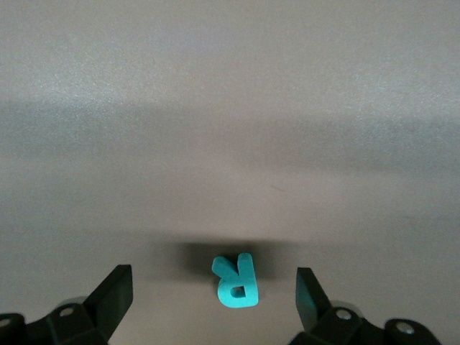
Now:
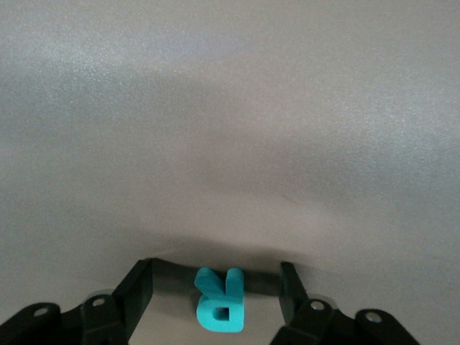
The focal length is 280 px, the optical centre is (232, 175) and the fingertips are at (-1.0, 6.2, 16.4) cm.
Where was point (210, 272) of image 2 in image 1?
[224, 259]
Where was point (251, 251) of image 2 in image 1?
[253, 237]
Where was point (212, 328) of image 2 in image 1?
[231, 305]
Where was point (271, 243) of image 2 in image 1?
[269, 227]
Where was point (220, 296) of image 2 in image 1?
[235, 278]
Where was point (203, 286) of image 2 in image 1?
[219, 271]
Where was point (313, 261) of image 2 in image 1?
[307, 236]
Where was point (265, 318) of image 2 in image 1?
[277, 292]
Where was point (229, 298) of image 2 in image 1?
[243, 278]
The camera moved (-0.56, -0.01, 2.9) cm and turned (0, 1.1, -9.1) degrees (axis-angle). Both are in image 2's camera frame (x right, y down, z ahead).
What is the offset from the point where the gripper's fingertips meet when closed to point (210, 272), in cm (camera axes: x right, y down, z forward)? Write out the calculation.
In image 1: (224, 259)
Lens distortion: small
With the camera's turn undone = (224, 259) rotated by (0, -1.1, 9.1) degrees = (205, 256)
Disparity in y = 256 - 272 = -16 px
Pixels from centre = 256 - 175 = 81 px
Depth = (focal length · move down - pixels from centre · move ahead) / disparity = (280 · (-0.01) - 81 · 2.9) / (-16) = (-2.8 - 234.9) / (-16) = -237.7 / (-16) = 14.9 cm
Right of the camera = (x - centre x) · depth / focal length = (210 - 232) · 14.9 / 280 = -1.2 cm
Down from the camera = (y - centre y) · depth / focal length = (272 - 175) · 14.9 / 280 = 5.2 cm
Offset = (right, down, depth) - fingertips = (-1.2, 5.2, 14.9) - (-1.0, 6.2, 16.4) = (-0.2, -1.0, -1.5) cm
Between the fingers? maybe
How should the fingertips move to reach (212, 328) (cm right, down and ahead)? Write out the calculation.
In image 1: (231, 305)
Lens distortion: small
With the camera's turn undone = (231, 305) rotated by (0, -1.1, 9.1) degrees = (205, 303)
Disparity in y = 303 - 328 = -25 px
Pixels from centre = 303 - 175 = 128 px
Depth = (focal length · move down - pixels from centre · move ahead) / disparity = (280 · (-0.01) - 128 · 2.9) / (-25) = (-2.8 - 371.2) / (-25) = -374 / (-25) = 15.0 cm
Right of the camera = (x - centre x) · depth / focal length = (212 - 232) · 15.0 / 280 = -1.1 cm
Down from the camera = (y - centre y) · depth / focal length = (328 - 175) · 15.0 / 280 = 8.2 cm
Offset = (right, down, depth) - fingertips = (-1.1, 8.2, 15.0) - (-1.0, 6.2, 16.4) = (-0.1, 2.0, -1.4) cm
Between the fingers? no
